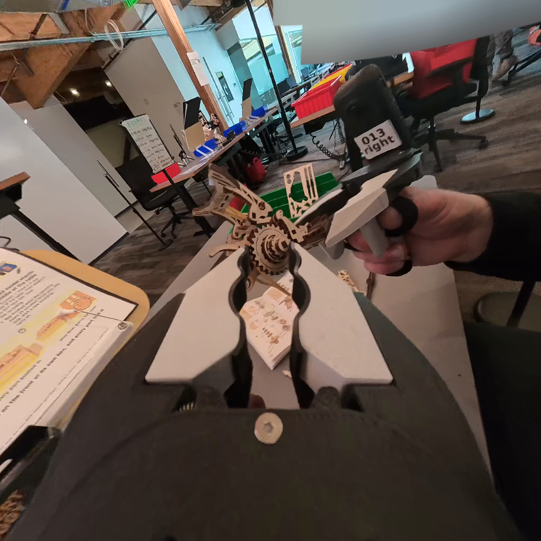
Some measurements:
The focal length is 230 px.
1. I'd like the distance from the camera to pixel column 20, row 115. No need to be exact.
Looks like 16 ft.
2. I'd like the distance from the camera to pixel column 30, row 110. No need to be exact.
Looks like 16 ft.
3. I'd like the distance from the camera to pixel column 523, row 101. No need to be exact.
Looks like 7 ft.
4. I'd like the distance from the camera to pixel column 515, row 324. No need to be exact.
Looks like 3 ft.
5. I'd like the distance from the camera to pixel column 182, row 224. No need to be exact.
Looks like 12 ft.
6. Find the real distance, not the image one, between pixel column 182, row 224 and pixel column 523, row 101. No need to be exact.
They're about 13 ft apart.
